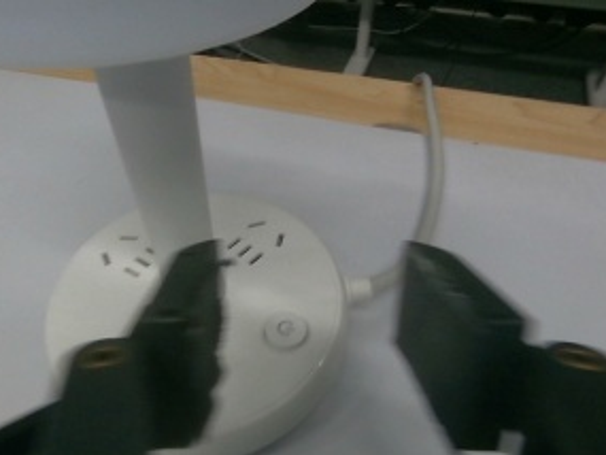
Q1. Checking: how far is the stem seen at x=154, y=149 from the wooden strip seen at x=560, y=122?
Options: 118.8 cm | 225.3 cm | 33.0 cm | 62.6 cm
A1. 33.0 cm

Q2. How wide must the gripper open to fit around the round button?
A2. 1.6 cm

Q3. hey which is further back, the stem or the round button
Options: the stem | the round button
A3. the round button

